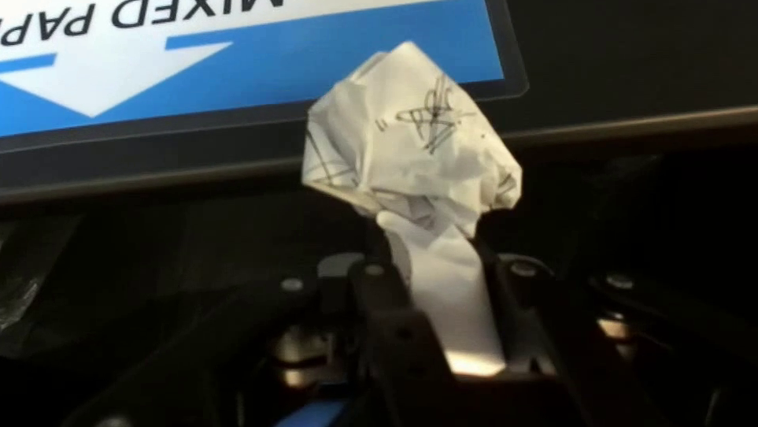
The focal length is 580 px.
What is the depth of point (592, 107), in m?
0.176
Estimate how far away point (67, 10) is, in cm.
23.9
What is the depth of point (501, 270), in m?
0.127
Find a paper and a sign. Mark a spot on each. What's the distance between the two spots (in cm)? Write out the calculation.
Paper: at (407, 155), depth ≈ 15.1 cm
Sign: at (78, 1), depth ≈ 24.1 cm
Difference across the image ≈ 13.8 cm
Depth difference = 24.1 − 15.1 = 9.0 cm
Total distance = √(difference across the image² + depth difference²) = √(13.8² + 9.0²) = 16.5 cm
